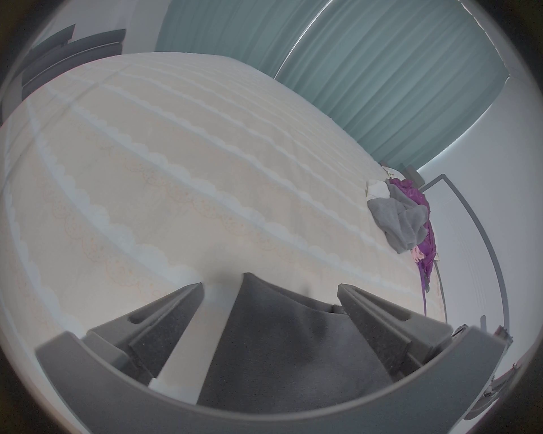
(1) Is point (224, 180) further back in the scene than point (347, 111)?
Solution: no
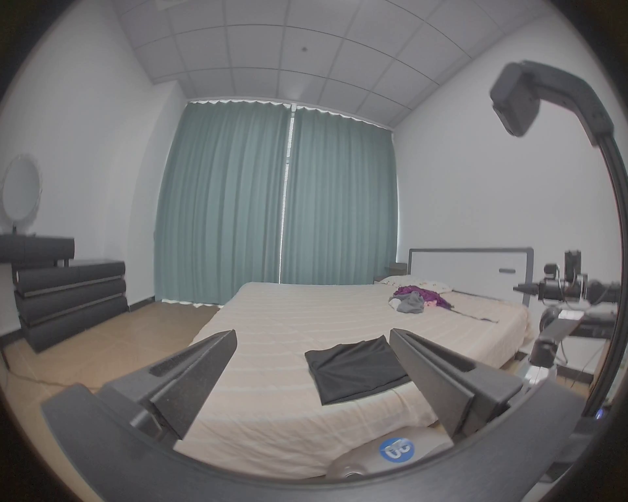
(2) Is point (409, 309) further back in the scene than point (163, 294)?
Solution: no
